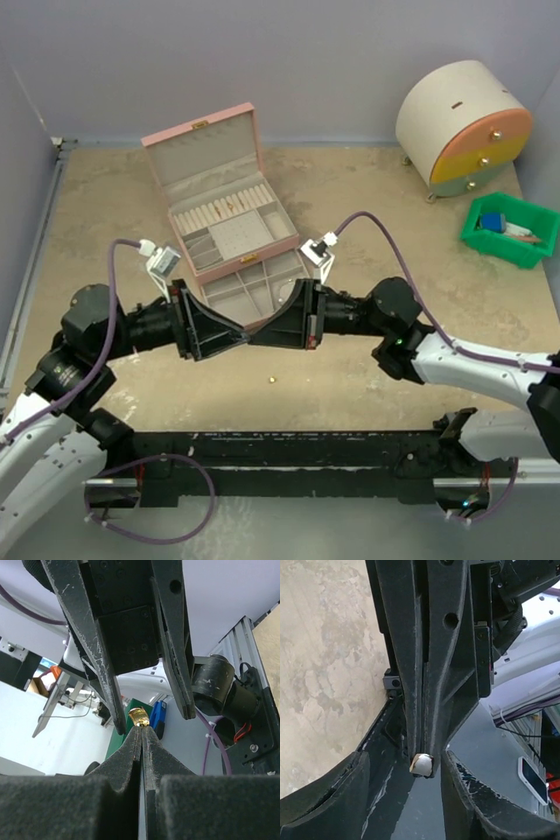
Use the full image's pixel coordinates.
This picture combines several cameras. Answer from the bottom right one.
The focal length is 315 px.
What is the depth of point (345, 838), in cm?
9.7
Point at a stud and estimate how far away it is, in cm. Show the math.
Pixel: (421, 764)
Edge pixels: (420, 776), (424, 753)
Apparent size = √((424 - 420)² + (776 - 753)²) = 23 px
Physical size ≈ 1.1 cm
Distance = focal length · physical size / apparent size = 315 · 1.1 / 23 = 15.1 cm
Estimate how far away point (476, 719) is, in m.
0.81
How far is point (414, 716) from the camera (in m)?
0.16
